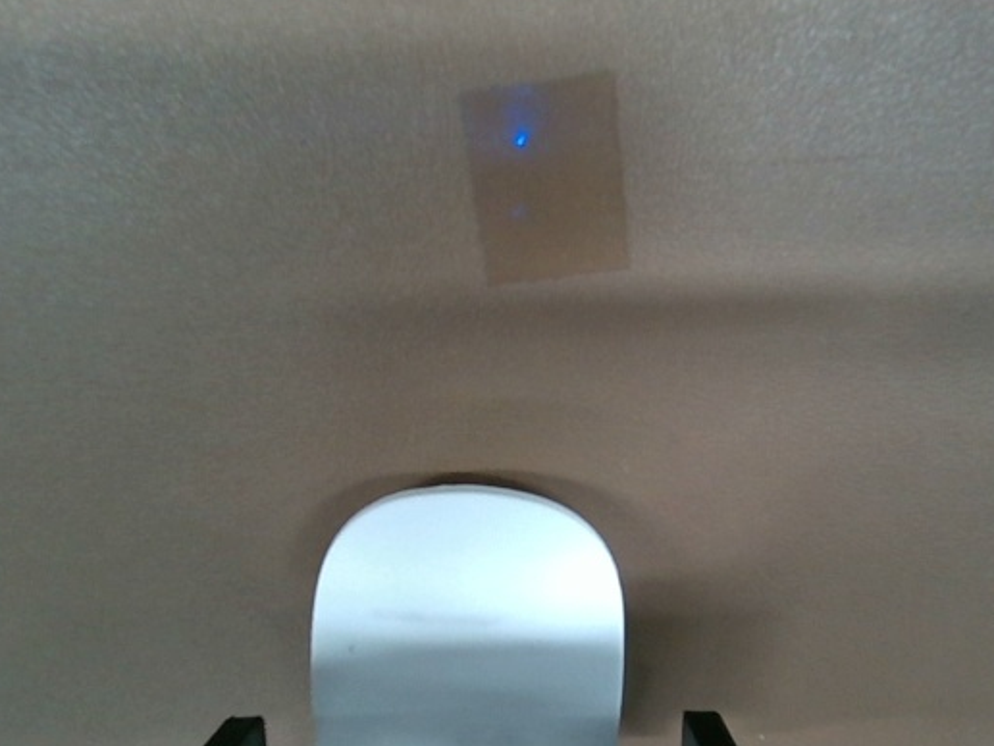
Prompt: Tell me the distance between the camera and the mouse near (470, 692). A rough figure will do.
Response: Depth: 15 centimeters.

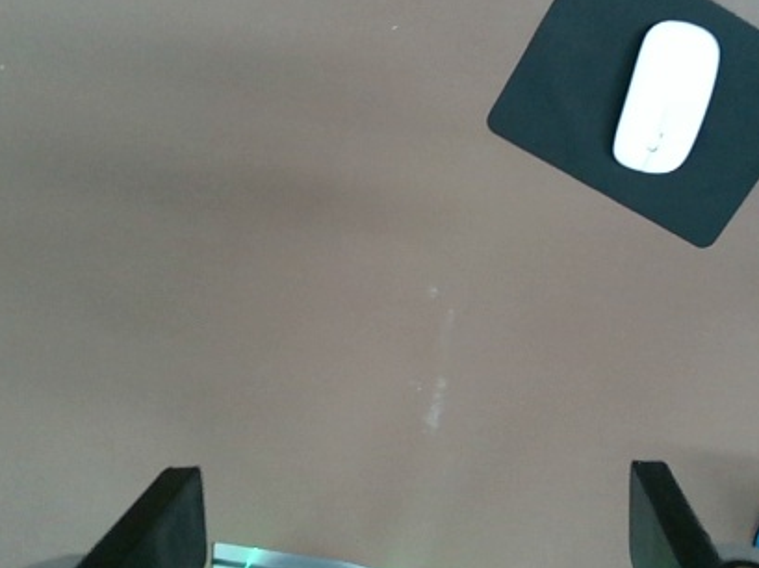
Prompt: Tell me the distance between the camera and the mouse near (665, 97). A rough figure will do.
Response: Depth: 53 centimeters.

